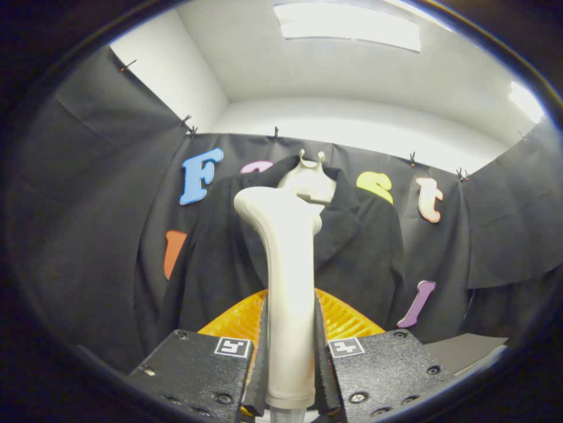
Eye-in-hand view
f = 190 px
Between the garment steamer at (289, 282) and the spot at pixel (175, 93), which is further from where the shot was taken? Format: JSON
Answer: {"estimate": "spot at pixel (175, 93)"}
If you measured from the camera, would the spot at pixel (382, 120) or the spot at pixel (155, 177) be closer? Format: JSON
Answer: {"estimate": "spot at pixel (155, 177)"}
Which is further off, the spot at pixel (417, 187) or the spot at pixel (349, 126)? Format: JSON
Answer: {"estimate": "spot at pixel (349, 126)"}
